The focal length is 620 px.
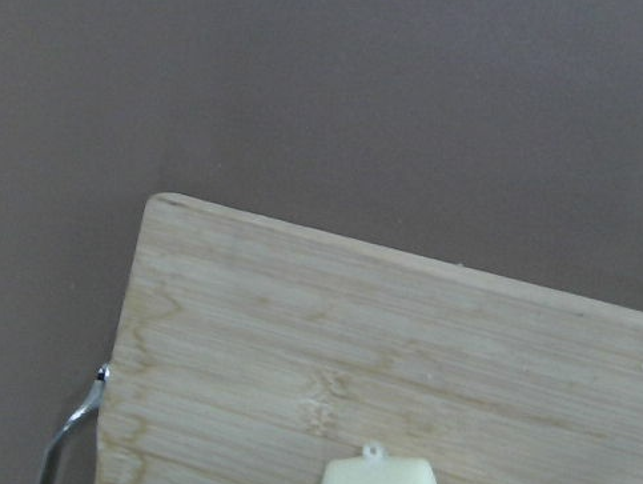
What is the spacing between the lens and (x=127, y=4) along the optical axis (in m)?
0.218

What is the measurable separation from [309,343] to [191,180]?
72mm

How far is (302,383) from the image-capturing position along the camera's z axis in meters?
0.202

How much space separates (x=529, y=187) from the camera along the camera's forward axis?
0.677 feet

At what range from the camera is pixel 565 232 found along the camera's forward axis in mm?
206

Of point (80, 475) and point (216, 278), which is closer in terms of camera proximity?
point (216, 278)

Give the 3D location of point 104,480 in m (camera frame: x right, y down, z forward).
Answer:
(-0.073, 0.080, 0.214)

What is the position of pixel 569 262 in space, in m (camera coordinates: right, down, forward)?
(0.084, 0.007, 0.207)

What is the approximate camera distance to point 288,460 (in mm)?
205

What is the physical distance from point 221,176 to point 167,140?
0.078ft

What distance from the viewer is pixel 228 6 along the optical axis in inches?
8.39

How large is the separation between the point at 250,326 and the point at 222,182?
0.172 ft

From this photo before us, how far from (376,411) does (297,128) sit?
0.098 meters

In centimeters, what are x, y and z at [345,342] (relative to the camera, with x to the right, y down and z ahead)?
(0.8, 3.2, 19.9)

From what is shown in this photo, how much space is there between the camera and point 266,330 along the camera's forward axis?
20.2 cm

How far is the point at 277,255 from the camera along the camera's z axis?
0.200m

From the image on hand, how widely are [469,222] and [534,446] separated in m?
0.074

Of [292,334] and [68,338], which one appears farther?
[68,338]

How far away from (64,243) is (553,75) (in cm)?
18.3

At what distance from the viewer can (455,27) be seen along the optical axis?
205 mm
